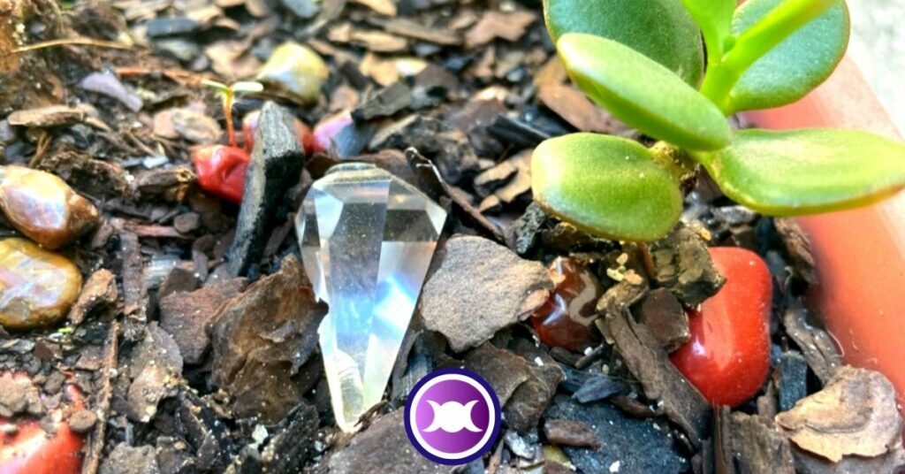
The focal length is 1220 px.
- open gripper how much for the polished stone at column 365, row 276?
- 1.8 centimetres
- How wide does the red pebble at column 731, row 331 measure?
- 1.2 centimetres
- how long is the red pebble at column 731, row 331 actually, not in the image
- 2.3 centimetres
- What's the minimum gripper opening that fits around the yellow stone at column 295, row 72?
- 1.1 centimetres
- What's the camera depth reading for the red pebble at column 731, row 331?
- 18.0 centimetres
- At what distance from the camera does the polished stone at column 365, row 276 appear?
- 18.2 centimetres
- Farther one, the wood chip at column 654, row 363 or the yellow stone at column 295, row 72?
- The yellow stone
